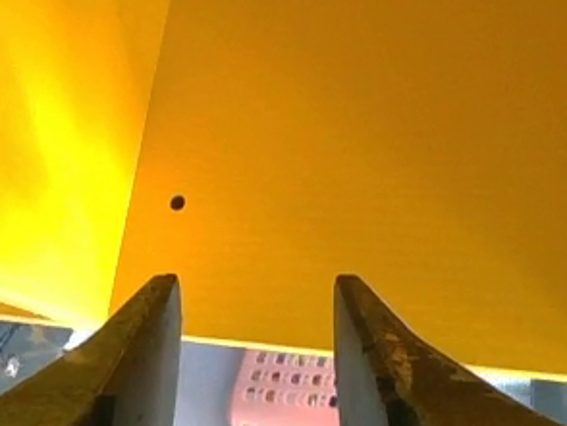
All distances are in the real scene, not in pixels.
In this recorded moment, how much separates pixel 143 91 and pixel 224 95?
2.6cm

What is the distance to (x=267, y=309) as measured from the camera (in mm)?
211

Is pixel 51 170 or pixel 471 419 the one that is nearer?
pixel 471 419

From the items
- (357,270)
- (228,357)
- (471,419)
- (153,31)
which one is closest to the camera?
(471,419)

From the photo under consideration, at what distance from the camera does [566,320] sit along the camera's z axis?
188mm

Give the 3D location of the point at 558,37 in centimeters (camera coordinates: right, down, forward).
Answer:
(7.6, -4.9, 20.9)

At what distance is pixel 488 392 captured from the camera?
90 mm

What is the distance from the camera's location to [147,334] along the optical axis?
0.364ft

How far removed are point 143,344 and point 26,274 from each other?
3.63 inches

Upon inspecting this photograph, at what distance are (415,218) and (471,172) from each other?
20 millimetres

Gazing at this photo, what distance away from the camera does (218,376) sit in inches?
30.24

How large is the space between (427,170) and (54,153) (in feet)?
0.33

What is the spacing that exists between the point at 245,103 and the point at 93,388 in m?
0.15

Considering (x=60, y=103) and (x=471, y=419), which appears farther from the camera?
(x=60, y=103)

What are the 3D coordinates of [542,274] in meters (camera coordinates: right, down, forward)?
(0.066, 0.016, 0.193)

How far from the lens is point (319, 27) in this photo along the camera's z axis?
0.23m

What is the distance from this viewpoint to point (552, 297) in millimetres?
190

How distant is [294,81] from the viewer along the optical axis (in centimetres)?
22.9

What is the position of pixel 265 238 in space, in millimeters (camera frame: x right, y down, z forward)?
(-5, 7, 217)

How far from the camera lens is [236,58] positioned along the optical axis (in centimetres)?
23.7

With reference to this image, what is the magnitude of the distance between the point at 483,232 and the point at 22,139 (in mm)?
120

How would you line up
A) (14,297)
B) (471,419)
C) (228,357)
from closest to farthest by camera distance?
(471,419)
(14,297)
(228,357)

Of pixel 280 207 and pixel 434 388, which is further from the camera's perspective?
pixel 280 207
